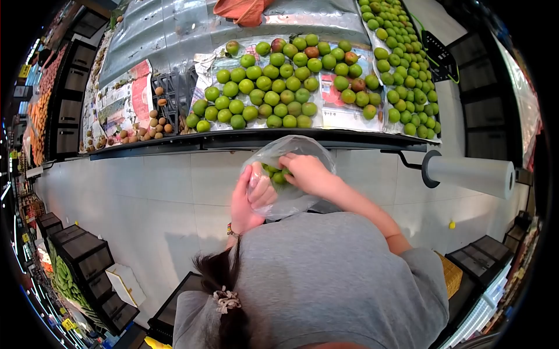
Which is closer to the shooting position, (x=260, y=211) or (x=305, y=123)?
(x=260, y=211)

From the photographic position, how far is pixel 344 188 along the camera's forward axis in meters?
0.32

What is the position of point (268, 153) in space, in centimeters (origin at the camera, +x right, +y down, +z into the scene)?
(-1.2, -3.8, 32.0)

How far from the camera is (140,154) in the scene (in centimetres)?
57.6

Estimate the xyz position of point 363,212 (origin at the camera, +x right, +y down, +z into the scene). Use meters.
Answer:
(0.168, 0.072, 0.307)

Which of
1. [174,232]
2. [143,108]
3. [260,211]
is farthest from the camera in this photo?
[174,232]

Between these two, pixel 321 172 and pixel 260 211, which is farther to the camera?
pixel 321 172

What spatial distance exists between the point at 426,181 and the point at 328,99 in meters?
0.38

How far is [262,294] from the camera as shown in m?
0.17

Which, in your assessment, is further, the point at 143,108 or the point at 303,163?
the point at 143,108

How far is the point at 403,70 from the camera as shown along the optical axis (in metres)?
0.34

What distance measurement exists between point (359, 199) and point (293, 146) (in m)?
0.18

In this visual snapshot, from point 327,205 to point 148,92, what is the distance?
24.30 inches

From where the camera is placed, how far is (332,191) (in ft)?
1.06

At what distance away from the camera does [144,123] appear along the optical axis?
449mm

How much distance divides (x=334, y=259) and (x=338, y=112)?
13.47 inches

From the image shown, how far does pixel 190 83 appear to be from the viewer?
0.41 m

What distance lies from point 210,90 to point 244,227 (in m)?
0.33

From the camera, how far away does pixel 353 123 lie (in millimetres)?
398

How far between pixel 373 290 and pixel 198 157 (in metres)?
1.56

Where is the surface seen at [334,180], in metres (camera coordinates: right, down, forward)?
(0.112, 0.011, 0.328)

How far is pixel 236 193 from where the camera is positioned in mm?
276

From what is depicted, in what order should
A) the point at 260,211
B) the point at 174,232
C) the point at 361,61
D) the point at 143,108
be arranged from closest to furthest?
1. the point at 260,211
2. the point at 361,61
3. the point at 143,108
4. the point at 174,232
